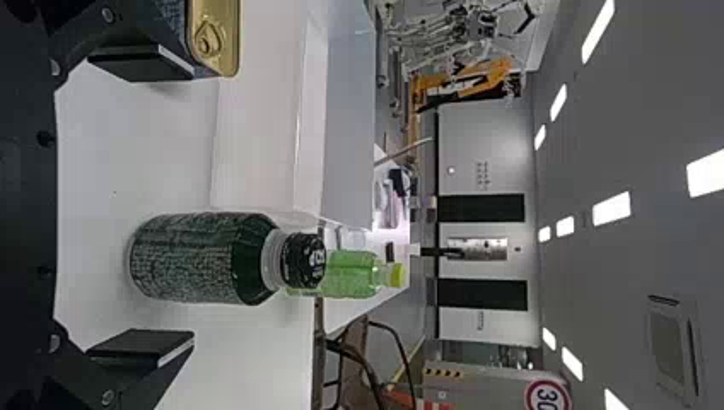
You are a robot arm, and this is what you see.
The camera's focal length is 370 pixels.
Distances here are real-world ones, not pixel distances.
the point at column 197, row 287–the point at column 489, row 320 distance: 25.6 ft
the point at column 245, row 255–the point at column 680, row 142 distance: 12.8 ft
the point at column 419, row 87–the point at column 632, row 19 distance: 9.7 ft
